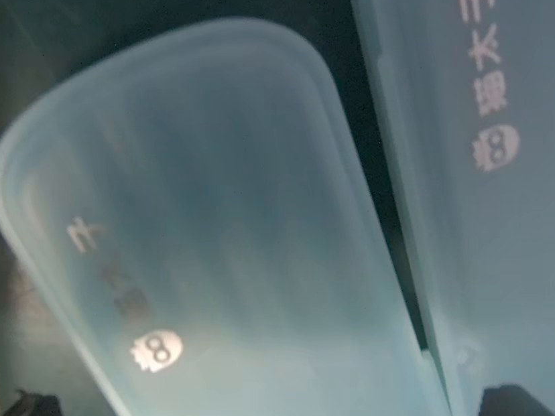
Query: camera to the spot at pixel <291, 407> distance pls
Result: 0.134 metres
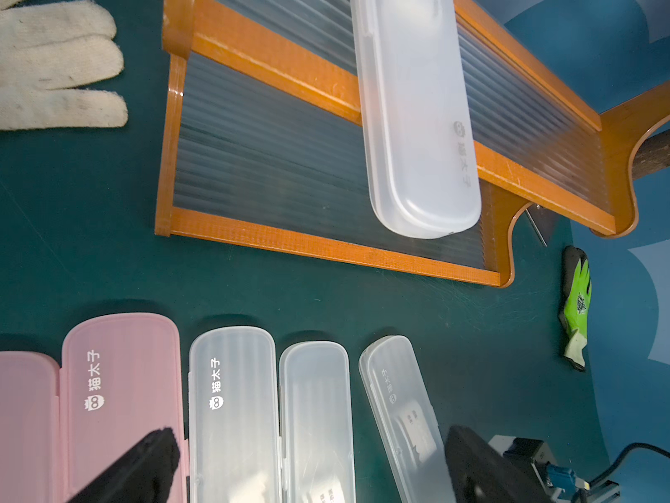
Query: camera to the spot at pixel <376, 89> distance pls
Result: 0.148 metres
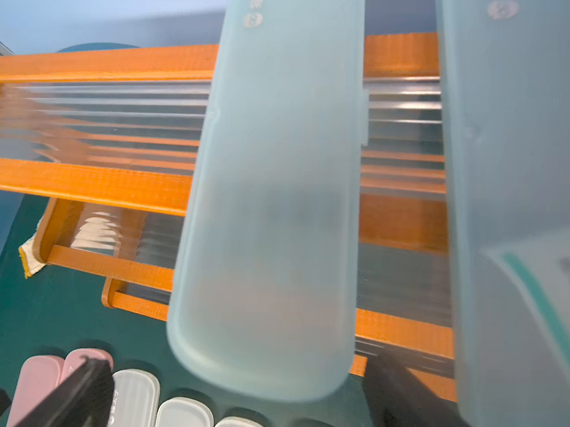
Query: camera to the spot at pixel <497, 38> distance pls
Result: 0.143 metres
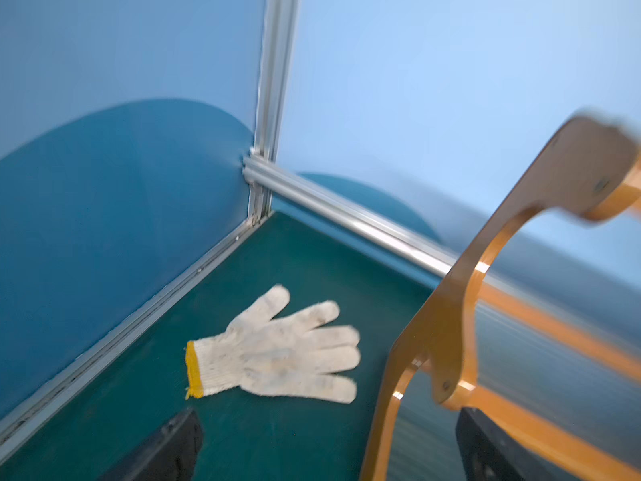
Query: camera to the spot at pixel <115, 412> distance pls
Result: 0.242 metres
